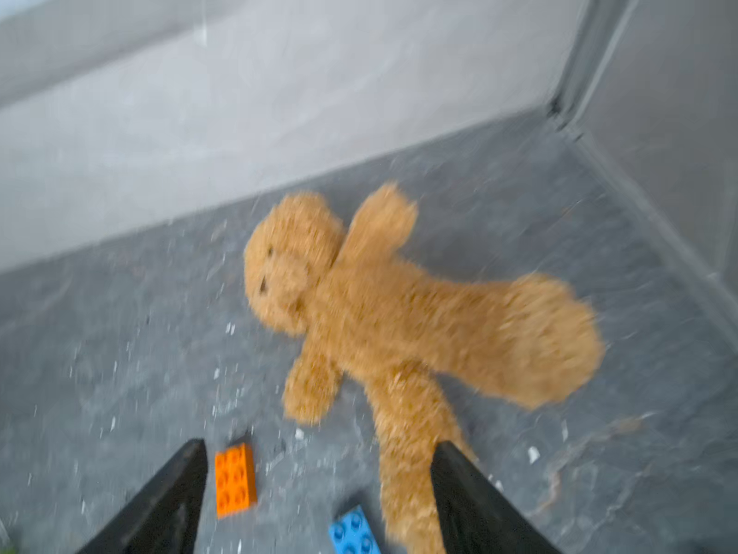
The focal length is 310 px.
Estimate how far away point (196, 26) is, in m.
0.335
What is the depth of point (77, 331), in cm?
44.6
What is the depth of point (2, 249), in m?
0.532
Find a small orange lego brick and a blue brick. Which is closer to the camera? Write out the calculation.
Small orange lego brick: pixel (234, 462), depth ~ 29.8 cm
Blue brick: pixel (350, 533), depth ~ 25.3 cm
Compare the depths: 25.3 < 29.8
Closer to the camera: blue brick
